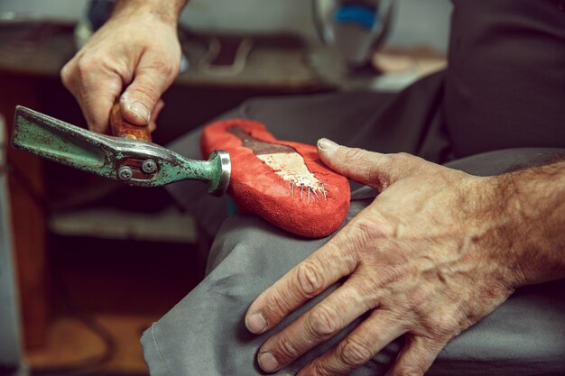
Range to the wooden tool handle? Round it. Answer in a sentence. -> The estimated depth of the wooden tool handle from the camera is 69 cm.
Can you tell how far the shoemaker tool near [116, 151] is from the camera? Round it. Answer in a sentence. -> The shoemaker tool near [116, 151] lies at roughly 62 cm from the camera.
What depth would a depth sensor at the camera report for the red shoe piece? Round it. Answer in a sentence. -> Relative to the camera, the red shoe piece sits at a depth of 64 cm.
